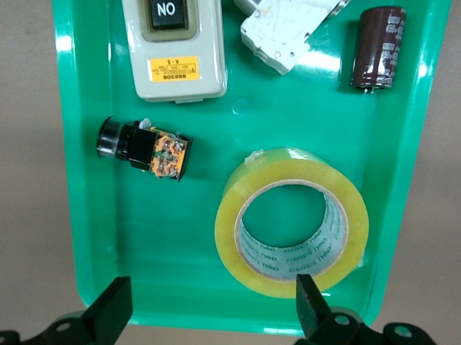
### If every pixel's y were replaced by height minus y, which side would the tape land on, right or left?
Right

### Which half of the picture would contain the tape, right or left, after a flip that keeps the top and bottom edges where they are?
Left

